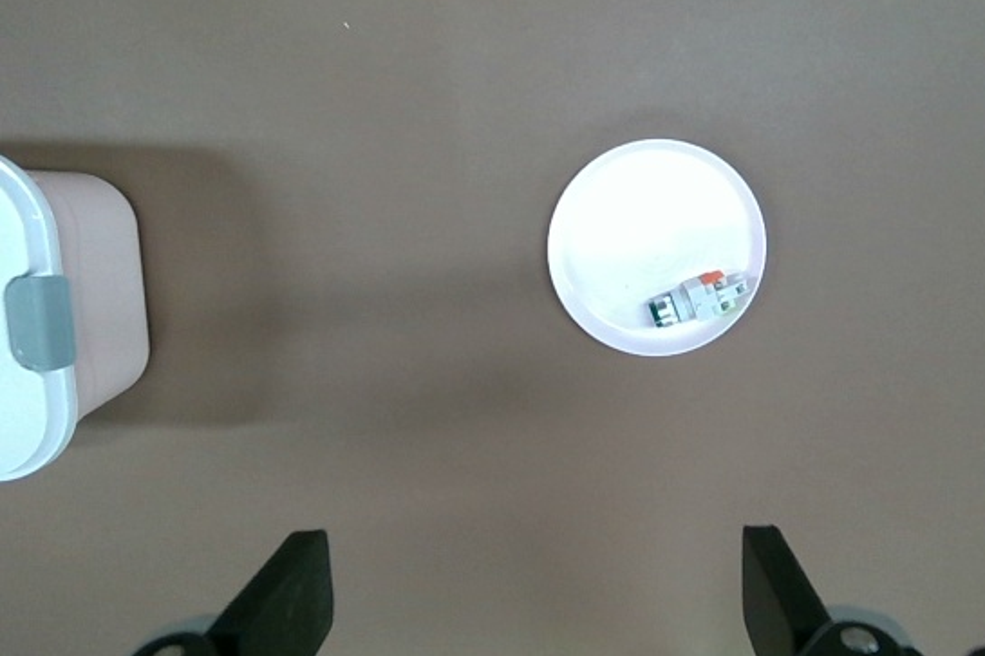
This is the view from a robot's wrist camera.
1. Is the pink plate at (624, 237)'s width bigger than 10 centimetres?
Yep
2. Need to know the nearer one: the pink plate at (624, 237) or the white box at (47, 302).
The white box is closer.
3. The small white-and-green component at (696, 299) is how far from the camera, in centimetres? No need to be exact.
Roughly 59 centimetres.
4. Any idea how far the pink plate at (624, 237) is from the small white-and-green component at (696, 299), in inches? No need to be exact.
Just about 3 inches.
